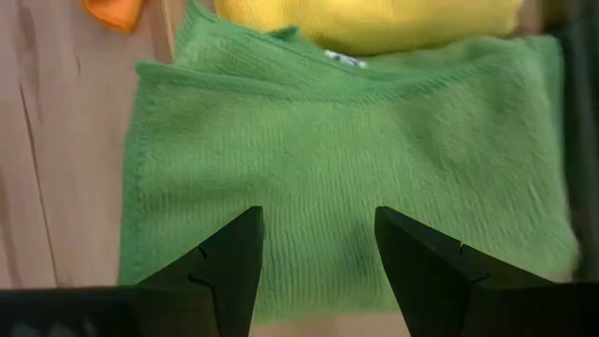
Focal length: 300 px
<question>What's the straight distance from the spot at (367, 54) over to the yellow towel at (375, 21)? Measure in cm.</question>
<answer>1.9 cm</answer>
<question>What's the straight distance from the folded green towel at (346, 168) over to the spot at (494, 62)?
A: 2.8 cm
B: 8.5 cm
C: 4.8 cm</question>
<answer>B</answer>
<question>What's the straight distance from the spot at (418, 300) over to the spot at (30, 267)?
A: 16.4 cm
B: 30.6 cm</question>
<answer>B</answer>
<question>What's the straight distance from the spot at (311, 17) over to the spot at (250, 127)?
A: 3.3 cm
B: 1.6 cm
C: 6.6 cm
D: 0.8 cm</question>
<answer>C</answer>
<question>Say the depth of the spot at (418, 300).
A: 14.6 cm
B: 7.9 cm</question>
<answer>B</answer>
